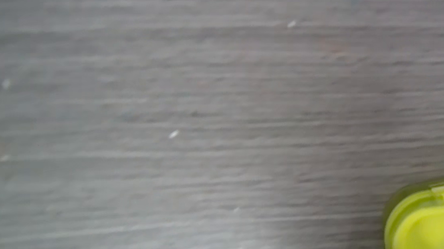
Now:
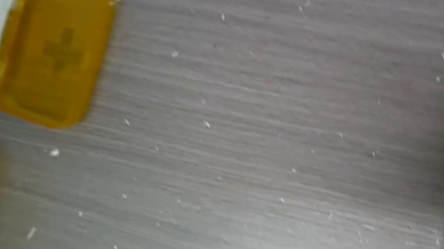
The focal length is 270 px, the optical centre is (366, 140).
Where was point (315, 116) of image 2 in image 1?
out of view
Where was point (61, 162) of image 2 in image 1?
out of view
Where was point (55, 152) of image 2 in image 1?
out of view
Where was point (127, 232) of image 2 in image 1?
out of view
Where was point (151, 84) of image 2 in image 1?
out of view
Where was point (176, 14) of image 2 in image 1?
out of view
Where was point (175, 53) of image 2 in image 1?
out of view
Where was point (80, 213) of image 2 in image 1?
out of view
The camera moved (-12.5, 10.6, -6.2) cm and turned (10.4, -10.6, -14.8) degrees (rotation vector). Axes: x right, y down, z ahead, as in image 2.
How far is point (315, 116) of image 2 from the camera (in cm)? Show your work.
In image 1: out of view, so can't triangulate
Estimated depth ≈ 17.8 cm
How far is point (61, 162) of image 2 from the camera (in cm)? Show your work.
In image 1: out of view, so can't triangulate
Estimated depth ≈ 19.9 cm
